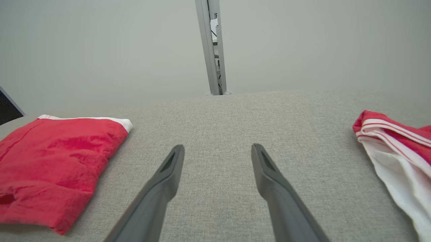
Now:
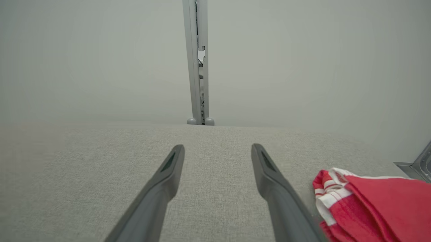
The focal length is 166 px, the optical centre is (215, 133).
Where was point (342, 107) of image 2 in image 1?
[372, 63]
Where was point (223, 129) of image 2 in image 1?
[246, 94]
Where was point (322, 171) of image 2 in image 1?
[360, 117]
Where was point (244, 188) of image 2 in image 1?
[278, 141]
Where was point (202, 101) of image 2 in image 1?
[219, 76]
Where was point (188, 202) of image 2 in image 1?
[224, 156]
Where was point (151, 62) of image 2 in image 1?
[163, 40]
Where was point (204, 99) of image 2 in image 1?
[221, 73]
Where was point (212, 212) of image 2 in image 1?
[249, 163]
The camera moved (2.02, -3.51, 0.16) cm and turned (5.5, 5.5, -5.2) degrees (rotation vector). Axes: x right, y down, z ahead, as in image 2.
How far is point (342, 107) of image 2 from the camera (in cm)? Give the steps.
Match in image 1: (372, 63)
Lens distortion: too large to triangulate
Depth ~ 58.7 cm
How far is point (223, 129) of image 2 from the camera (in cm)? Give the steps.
Match in image 1: (246, 94)
Lens distortion: small
With the camera's turn undone = (246, 94) rotated by (-5.5, -5.5, 5.2) degrees = (232, 113)
Disparity in y = 113 - 129 = -16 px
Pixels from centre = 113 - 133 = -20 px
Depth = (focal length * move down - pixels from centre * move ahead) / disparity = (166 * (-3.51) - (-20) * 0.16) / (-16) = (-582.66 - (-3.2)) / (-16) = -579.46 / (-16) = 36.2 cm
